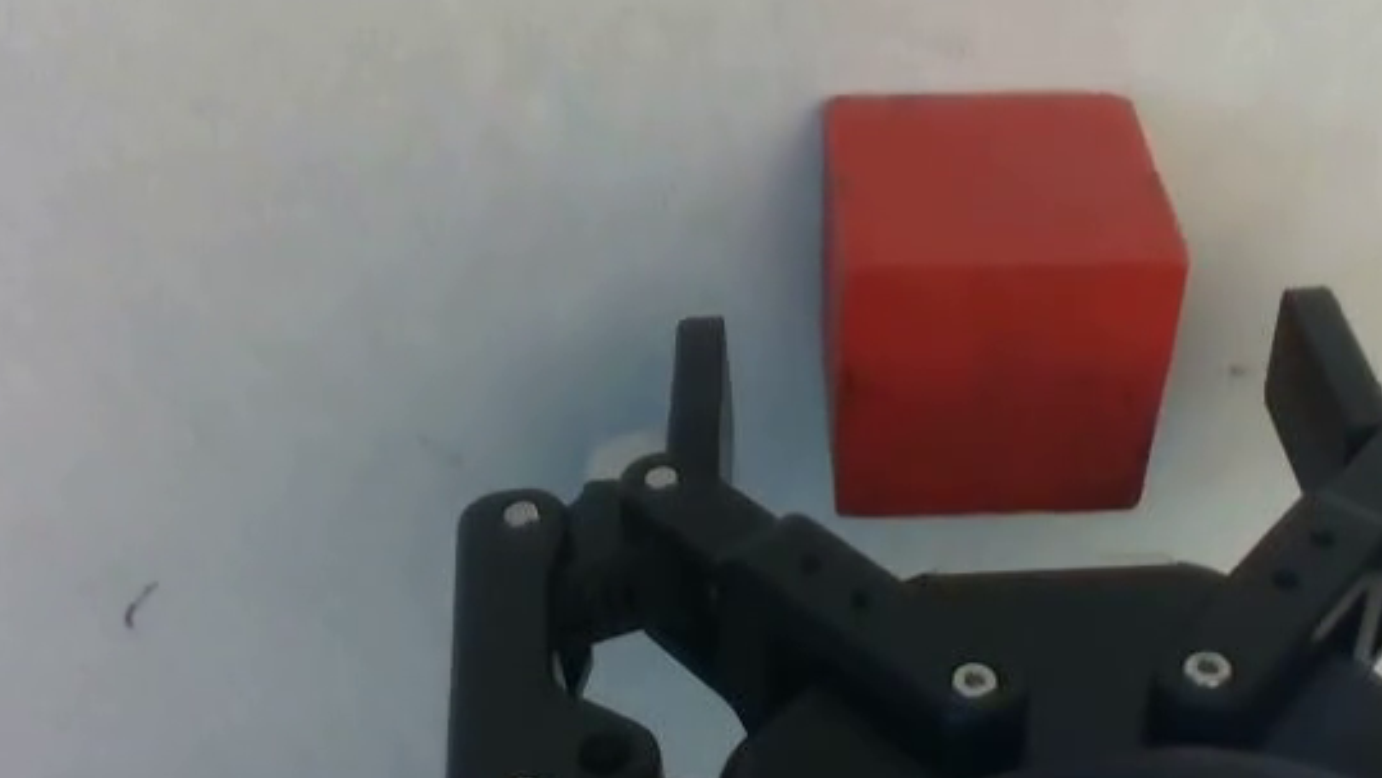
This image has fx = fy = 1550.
> Teleop here, how wide is the red cube so I can set the jaws?
roughly 50 mm
